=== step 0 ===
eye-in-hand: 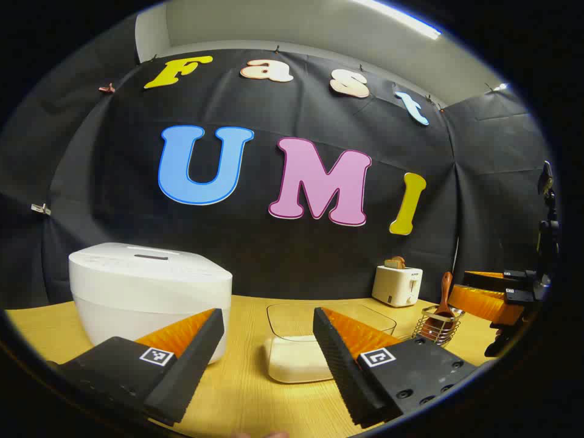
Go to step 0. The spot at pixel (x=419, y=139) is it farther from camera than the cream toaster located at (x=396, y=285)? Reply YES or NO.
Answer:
YES.
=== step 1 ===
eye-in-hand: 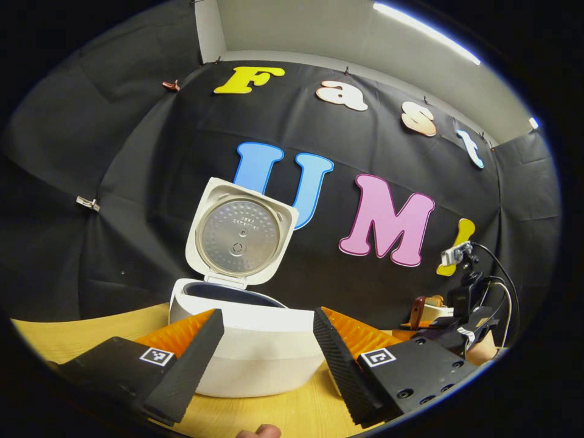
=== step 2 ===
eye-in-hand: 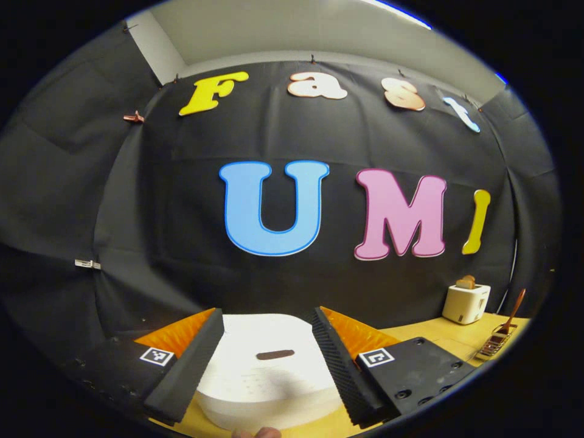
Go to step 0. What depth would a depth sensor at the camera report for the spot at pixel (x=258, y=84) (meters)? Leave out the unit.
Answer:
0.617
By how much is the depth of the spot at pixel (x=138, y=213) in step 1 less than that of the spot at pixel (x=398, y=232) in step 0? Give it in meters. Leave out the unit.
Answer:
0.132
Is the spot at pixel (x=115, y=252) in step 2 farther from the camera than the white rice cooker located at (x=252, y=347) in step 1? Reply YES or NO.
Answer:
YES.
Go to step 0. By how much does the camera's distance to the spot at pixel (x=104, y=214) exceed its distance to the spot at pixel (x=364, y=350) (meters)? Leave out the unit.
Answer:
0.406
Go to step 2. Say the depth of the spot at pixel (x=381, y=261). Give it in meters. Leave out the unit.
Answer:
0.550
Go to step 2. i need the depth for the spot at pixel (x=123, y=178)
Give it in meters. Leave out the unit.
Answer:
0.529
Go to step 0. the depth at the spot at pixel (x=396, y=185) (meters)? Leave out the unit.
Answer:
0.685
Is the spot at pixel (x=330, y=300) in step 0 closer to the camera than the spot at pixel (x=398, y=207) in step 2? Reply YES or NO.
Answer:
NO.
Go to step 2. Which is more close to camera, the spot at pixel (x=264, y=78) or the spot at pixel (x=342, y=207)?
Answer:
spot at pixel (x=342, y=207)
